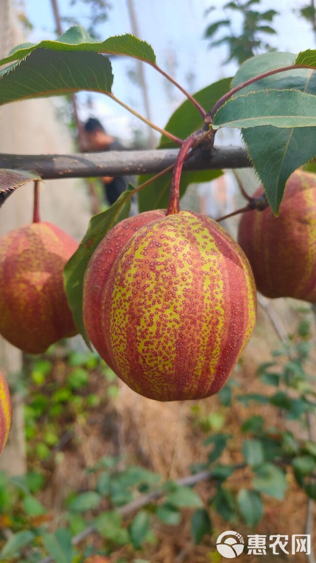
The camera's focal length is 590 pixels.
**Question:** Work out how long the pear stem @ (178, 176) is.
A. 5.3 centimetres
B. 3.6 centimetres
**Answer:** B

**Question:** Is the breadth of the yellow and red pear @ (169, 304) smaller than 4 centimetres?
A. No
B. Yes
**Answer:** A

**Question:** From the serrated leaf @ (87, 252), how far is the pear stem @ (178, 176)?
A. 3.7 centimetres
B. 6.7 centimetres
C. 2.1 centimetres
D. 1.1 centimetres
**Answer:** B

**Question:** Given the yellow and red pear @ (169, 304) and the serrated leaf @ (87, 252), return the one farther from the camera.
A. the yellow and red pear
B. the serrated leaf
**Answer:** B

